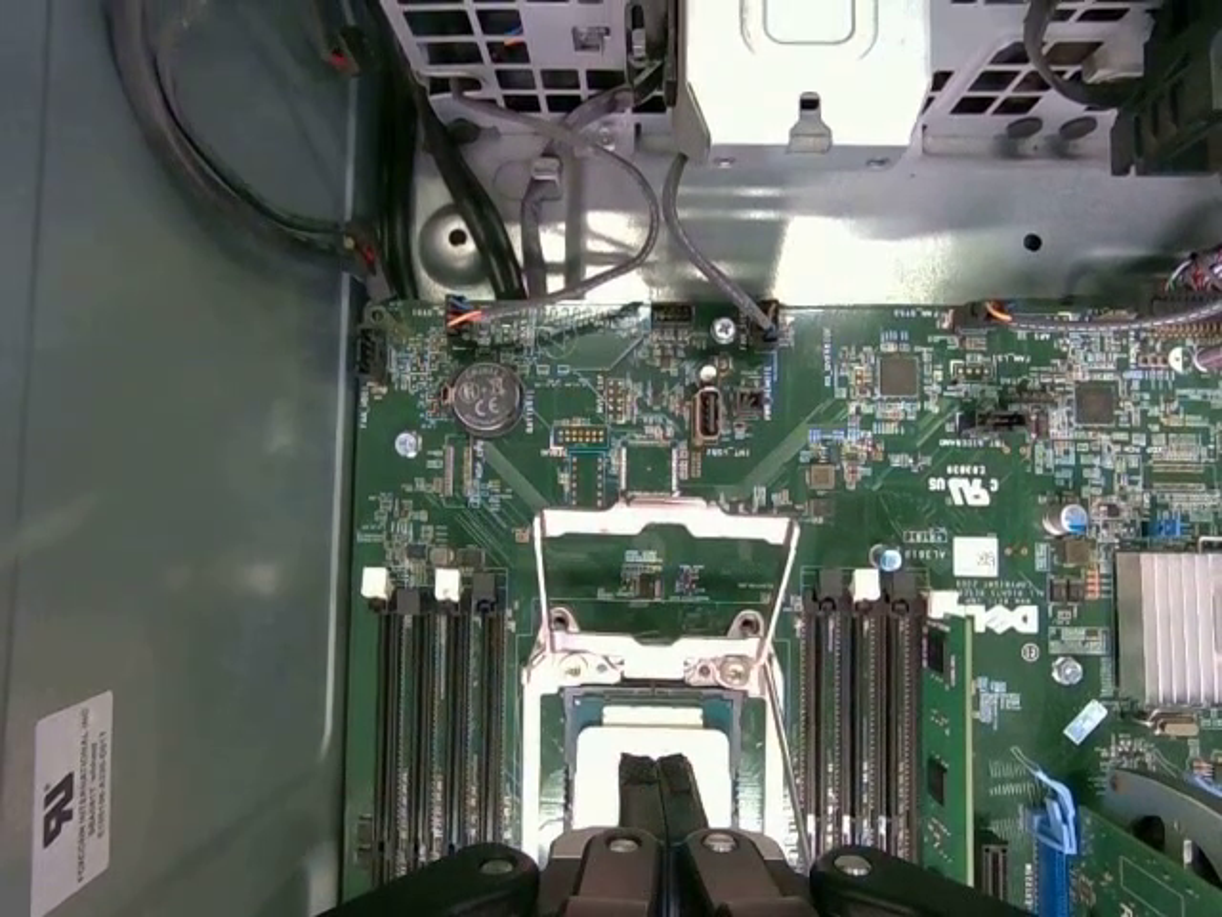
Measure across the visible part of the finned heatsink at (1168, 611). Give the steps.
Actual span ≈ 4.2 cm
Edge pixels: (1168, 553), (1168, 705)
Apparent span = 705 − 553 = 152 px
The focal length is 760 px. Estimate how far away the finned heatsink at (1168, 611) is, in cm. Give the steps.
Distance = focal length × actual span / apparent span = 760 × 4.2 / 152 = 21.0 cm
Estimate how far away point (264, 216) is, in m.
0.158
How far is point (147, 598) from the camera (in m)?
0.135
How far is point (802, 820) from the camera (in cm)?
21.5
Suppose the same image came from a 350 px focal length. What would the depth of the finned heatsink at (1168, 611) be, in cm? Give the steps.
Distance = focal length × actual span / apparent span = 350 × 4.2 / 152 = 9.7 cm
